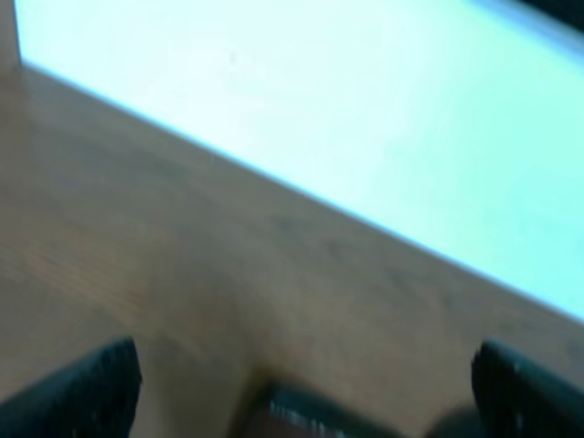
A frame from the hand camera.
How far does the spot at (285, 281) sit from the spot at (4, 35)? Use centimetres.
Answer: 59
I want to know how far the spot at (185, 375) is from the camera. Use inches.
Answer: 16
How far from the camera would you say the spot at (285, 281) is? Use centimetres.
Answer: 54
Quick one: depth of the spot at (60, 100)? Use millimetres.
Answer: 650
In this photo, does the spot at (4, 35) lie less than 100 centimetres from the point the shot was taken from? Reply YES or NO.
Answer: YES
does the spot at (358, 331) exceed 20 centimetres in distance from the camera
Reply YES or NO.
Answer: YES
